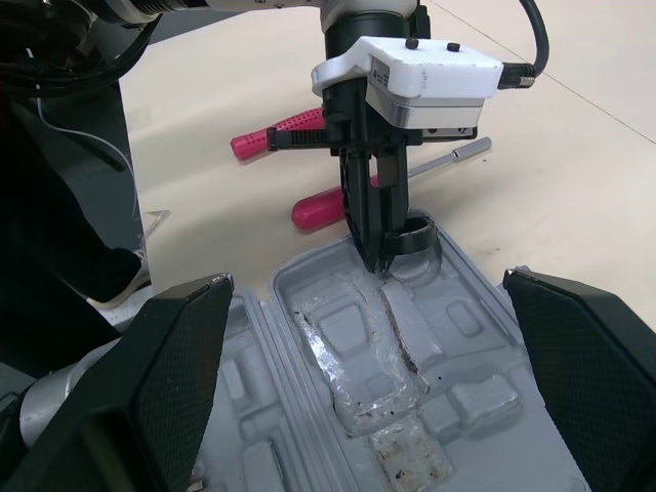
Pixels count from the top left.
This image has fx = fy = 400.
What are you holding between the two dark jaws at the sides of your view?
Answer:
Nothing; the jaws are open.
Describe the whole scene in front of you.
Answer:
A grey plastic case with molded compartments lies open on a pale tabletop, between the two dark jaws at the sides of the view. Another robot arm with a black gripper and a white camera-like unit reaches down to the case's far edge, and two pink-handled items lie on the table behind it. At the left, past the table's edge, part of a person's dark-clothed leg and shoe can be seen.
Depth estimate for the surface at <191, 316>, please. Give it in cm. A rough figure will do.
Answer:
7 cm
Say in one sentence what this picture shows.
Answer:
A second robot arm's black gripper reaches down to an open grey molded case on a pale table, with pink-handled items lying behind it.
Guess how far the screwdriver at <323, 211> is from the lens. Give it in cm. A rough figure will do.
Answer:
30 cm
